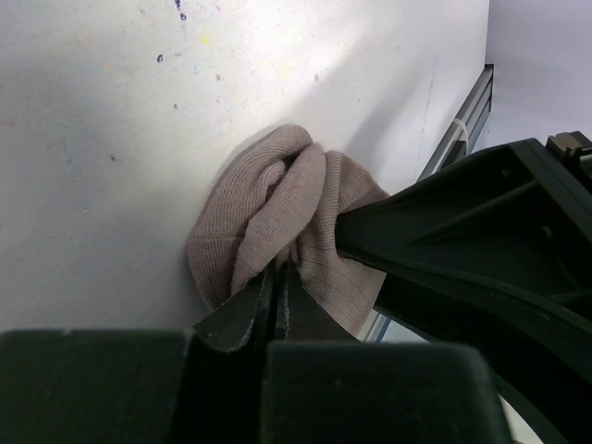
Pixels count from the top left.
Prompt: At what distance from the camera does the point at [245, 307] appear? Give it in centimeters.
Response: 9.3

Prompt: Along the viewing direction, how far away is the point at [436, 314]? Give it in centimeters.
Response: 15.4

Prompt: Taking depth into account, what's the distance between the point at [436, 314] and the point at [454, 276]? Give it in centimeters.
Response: 4.4

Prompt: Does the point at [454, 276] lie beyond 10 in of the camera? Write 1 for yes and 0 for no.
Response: 0

